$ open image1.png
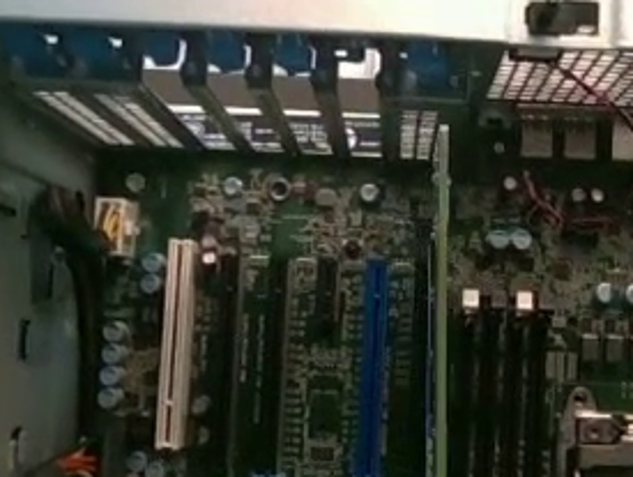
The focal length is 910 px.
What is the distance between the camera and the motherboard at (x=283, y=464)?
0.378 meters

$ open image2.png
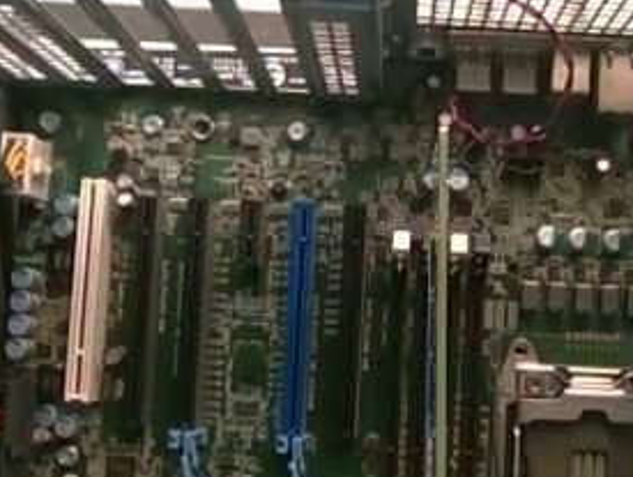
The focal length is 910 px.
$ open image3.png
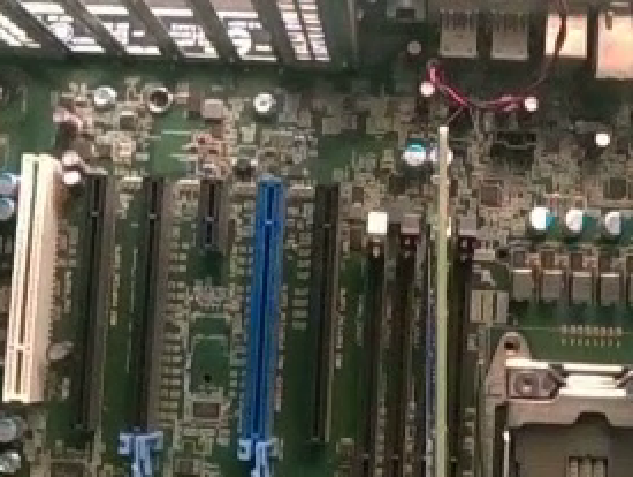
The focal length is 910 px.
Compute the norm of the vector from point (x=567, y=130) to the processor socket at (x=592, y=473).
0.123 meters

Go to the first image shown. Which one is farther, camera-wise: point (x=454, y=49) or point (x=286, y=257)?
point (x=286, y=257)

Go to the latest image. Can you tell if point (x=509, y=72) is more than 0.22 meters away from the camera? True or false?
true

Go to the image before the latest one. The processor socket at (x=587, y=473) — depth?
0.341 meters

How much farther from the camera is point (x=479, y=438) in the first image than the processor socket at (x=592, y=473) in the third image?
0.062 meters

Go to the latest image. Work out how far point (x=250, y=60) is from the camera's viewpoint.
0.330 meters

